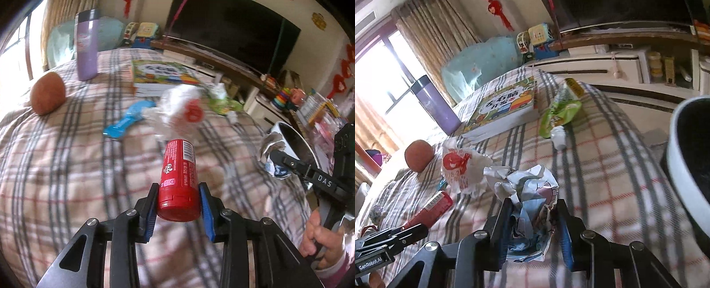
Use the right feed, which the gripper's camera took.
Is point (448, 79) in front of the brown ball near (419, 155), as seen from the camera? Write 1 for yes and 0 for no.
0
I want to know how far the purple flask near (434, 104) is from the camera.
15.9 in
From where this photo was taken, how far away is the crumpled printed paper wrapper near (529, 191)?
4.2 in
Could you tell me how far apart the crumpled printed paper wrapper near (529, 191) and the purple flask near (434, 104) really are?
16.9 in
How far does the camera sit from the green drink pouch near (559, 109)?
9.4 in
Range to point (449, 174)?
8.2 in
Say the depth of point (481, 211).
7.2 in
